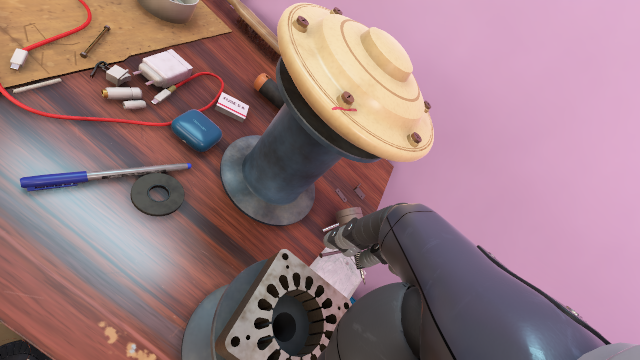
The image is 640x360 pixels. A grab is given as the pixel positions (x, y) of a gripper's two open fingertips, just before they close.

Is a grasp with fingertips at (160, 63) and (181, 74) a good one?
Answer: No

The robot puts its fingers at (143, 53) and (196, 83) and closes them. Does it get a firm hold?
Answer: Yes

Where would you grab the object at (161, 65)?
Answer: [[136, 60], [181, 89]]

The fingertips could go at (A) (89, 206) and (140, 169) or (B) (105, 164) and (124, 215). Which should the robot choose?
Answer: B

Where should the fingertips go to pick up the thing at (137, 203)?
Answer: [[114, 161], [119, 213]]

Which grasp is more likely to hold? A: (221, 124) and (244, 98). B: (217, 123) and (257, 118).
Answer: A

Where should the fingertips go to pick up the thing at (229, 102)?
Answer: [[211, 97], [252, 117]]

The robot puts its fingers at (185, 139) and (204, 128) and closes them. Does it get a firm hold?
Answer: No

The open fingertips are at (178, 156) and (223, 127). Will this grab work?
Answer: Yes

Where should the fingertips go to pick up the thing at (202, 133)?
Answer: [[173, 114], [218, 153]]

